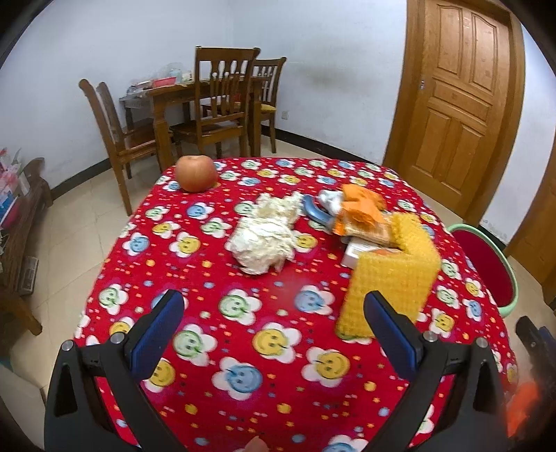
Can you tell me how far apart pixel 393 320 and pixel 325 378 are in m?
0.106

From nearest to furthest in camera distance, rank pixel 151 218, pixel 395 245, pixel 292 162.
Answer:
1. pixel 395 245
2. pixel 151 218
3. pixel 292 162

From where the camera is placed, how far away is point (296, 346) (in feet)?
0.542

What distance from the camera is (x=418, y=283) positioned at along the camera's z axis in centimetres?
15.0

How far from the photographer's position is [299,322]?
184mm

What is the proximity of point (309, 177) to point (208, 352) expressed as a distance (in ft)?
1.128

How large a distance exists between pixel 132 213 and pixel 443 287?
1559mm

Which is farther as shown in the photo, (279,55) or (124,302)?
(279,55)

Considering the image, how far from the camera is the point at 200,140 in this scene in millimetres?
1082

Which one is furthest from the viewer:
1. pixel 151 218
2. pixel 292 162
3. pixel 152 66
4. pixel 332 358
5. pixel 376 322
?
pixel 152 66

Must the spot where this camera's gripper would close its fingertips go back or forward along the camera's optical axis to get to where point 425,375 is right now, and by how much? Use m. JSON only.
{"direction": "back", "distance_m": 0.087}

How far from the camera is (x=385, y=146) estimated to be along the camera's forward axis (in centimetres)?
148.2

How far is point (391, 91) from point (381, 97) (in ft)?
0.332

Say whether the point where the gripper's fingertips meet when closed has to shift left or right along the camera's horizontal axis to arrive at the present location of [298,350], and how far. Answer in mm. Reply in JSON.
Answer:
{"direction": "right", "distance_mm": 20}

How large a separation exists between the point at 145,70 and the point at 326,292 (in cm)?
237.6

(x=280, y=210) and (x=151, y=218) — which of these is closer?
(x=280, y=210)

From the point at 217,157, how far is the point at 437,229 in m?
1.762

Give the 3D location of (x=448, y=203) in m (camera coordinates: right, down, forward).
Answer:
(1.512, -0.228, 1.406)

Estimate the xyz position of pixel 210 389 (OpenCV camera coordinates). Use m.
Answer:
(-0.052, 0.128, 0.131)

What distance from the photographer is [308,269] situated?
0.233 metres

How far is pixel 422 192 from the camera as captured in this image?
1.562m

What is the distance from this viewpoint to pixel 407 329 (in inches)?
2.71

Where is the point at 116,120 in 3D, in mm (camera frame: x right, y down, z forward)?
(-1279, -885, 1195)

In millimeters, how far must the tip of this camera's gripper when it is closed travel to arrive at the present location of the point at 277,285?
90

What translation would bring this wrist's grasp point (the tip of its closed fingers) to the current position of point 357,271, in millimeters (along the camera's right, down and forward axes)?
(63, -3, 24)

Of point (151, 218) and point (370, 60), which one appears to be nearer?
point (151, 218)

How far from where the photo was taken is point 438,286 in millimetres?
211
